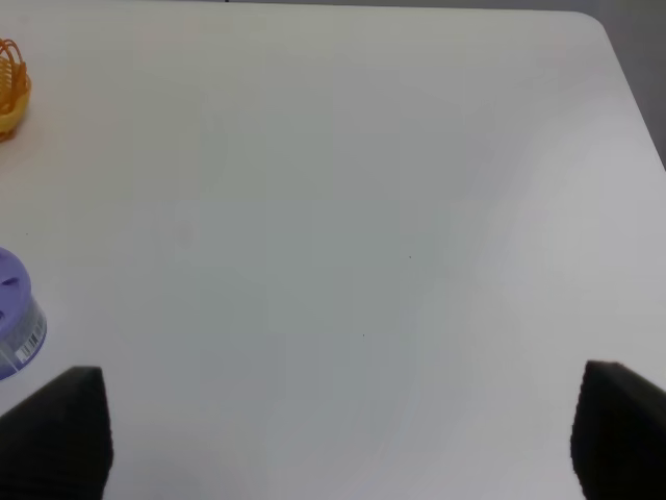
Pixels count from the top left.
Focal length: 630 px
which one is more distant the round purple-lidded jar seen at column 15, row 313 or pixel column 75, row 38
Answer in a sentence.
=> The farther one is pixel column 75, row 38.
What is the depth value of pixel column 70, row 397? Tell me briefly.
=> Close to 3.9 inches.
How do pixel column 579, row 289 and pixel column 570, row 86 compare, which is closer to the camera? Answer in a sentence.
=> Pixel column 579, row 289 is closer to the camera.
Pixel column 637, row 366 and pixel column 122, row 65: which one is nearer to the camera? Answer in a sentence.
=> I'd say pixel column 637, row 366.
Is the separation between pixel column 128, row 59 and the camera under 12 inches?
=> no
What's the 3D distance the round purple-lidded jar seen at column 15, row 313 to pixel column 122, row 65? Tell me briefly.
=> About 12.0 inches.
